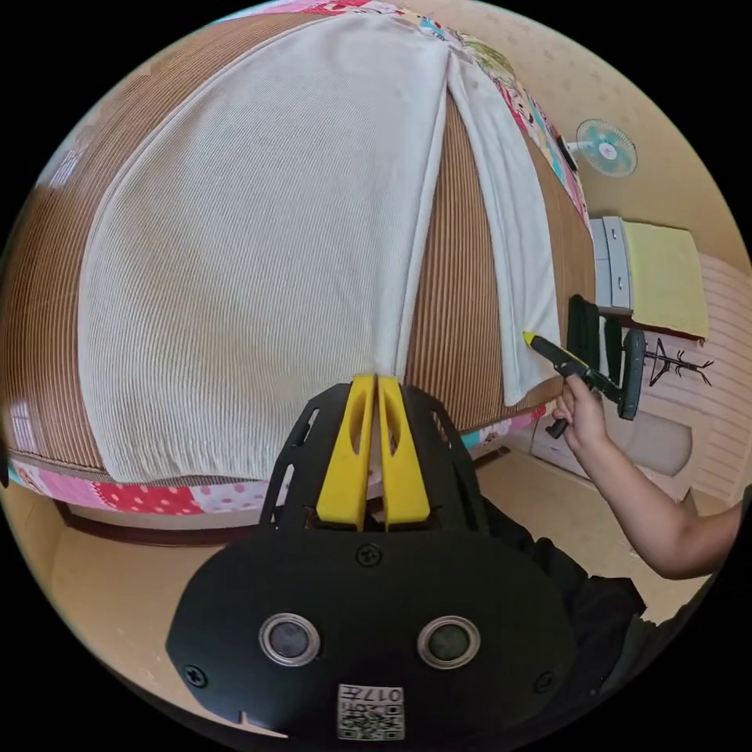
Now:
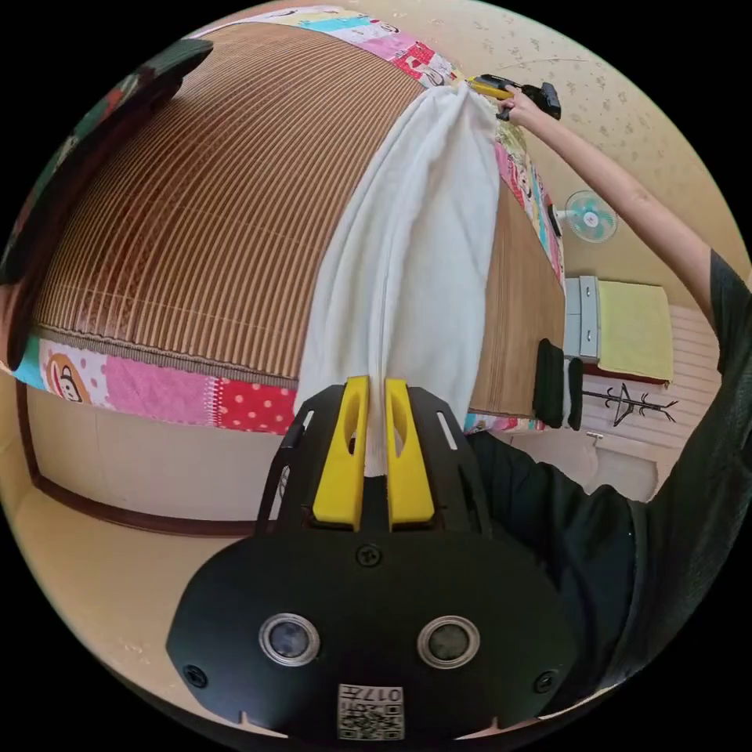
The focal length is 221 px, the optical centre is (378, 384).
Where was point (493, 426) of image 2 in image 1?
[511, 431]
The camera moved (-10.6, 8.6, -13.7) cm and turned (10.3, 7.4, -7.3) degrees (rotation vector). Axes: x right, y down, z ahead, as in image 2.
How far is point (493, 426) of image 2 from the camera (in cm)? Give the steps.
Same point in image 1: (511, 431)
Lens distortion: too large to triangulate
Estimated depth ≈ 53.8 cm
